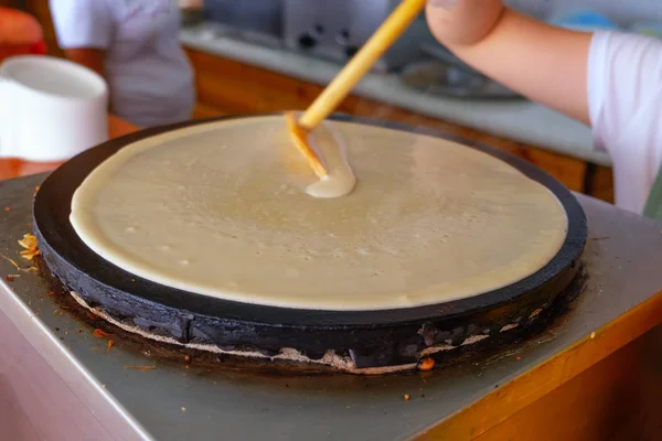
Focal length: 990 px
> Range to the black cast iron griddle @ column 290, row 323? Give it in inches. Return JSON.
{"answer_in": 27.1}
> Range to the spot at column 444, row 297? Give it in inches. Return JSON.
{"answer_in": 28.6}
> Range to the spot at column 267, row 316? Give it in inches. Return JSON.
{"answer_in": 27.4}
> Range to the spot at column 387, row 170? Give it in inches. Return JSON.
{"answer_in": 37.5}
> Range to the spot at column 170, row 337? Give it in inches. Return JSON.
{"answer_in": 28.4}
